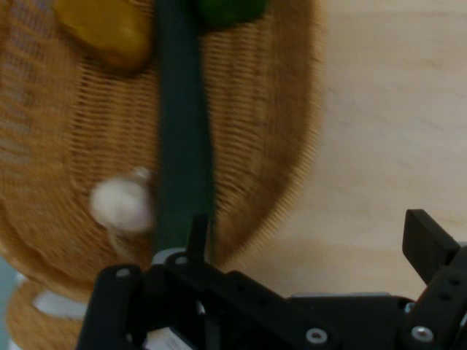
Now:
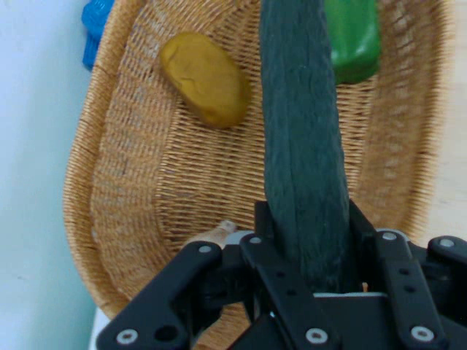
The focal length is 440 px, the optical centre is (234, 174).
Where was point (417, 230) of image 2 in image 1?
[312, 136]
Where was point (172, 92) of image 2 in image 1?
[73, 48]
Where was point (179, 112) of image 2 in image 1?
[83, 67]
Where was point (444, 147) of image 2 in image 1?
[339, 73]
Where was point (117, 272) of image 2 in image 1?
[26, 227]
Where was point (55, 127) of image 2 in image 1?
out of view
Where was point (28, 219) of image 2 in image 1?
out of view
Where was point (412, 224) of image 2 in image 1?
[307, 131]
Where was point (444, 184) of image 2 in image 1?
[342, 106]
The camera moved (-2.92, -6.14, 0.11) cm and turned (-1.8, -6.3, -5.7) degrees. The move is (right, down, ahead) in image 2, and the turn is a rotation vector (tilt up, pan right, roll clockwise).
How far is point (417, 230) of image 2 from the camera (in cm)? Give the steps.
In image 1: (312, 136)
Lens distortion: small
Corrected for the turn = (312, 136) rotated by (1.8, 6.3, 5.7) degrees = (368, 131)
Shift in y = 131 − 230 = -99 px
Pixels from centre = 131 − 174 = -43 px
Depth = (focal length × move down − pixels from centre × move ahead) ÷ shift = (440 × (-6.14) − (-43) × 0.11) ÷ (-99) = (-2701.6 − (-4.73)) ÷ (-99) = -2696.87 ÷ (-99) = 27.2 cm
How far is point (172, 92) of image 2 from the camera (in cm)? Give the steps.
In image 1: (73, 48)
Lens distortion: small
Corrected for the turn = (73, 48) rotated by (1.8, 6.3, 5.7) degrees = (138, 24)
Shift in y = 24 − 92 = -68 px
Pixels from centre = 24 − 174 = -150 px
Depth = (focal length × move down − pixels from centre × move ahead) ÷ shift = (440 × (-6.14) − (-150) × 0.11) ÷ (-68) = (-2701.6 − (-16.5)) ÷ (-68) = -2685.1 ÷ (-68) = 39.5 cm
